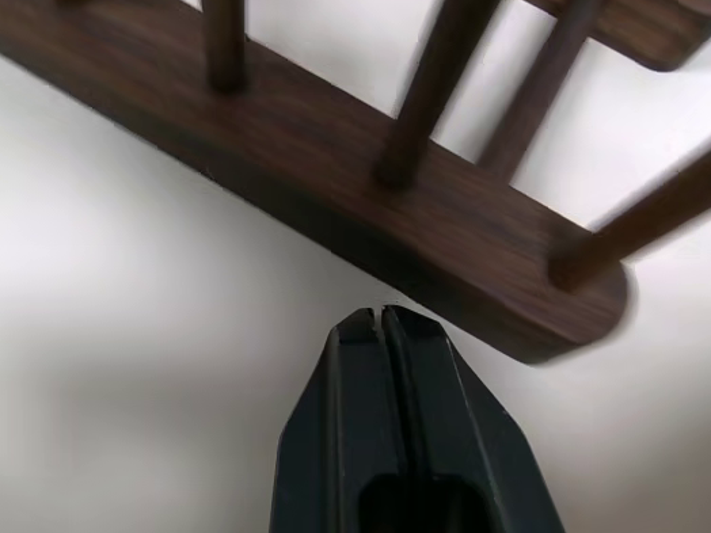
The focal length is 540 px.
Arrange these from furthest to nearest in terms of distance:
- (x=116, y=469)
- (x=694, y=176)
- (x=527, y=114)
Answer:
(x=527, y=114) > (x=116, y=469) > (x=694, y=176)

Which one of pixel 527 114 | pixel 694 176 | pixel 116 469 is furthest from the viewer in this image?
pixel 527 114

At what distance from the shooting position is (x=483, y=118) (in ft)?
0.44

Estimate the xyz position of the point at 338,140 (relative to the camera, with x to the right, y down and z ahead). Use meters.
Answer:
(-0.003, -0.025, 0.106)

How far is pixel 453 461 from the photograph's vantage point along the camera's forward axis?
0.202 ft

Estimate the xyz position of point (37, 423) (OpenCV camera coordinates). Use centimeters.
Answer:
(-5.8, 2.9, 9.4)

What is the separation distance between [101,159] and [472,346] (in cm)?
8.8

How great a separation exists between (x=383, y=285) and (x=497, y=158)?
3.8 centimetres

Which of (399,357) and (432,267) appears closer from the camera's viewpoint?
(399,357)

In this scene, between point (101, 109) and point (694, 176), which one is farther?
point (101, 109)

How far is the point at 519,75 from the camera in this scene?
0.14 metres

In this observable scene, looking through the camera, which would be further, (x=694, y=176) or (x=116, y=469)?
(x=116, y=469)

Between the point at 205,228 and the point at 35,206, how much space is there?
0.114ft

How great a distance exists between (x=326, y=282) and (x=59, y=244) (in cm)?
5.5

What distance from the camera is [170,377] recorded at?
0.332 feet

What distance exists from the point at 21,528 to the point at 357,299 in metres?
0.07

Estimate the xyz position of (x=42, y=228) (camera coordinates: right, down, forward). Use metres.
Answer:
(-0.064, -0.008, 0.105)

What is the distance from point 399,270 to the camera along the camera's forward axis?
0.11 m

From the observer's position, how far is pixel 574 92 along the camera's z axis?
0.15m

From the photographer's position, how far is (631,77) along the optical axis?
0.15 meters

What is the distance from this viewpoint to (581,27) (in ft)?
0.46

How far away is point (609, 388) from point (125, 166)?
0.372 ft

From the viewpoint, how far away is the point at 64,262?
0.10 m
